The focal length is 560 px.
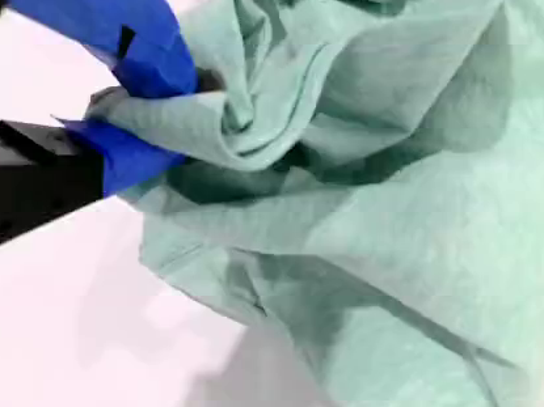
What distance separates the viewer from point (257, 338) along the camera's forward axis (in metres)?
0.187

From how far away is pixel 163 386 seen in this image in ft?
0.693

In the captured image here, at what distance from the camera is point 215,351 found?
19.9 centimetres

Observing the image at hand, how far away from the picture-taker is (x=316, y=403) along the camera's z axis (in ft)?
0.567
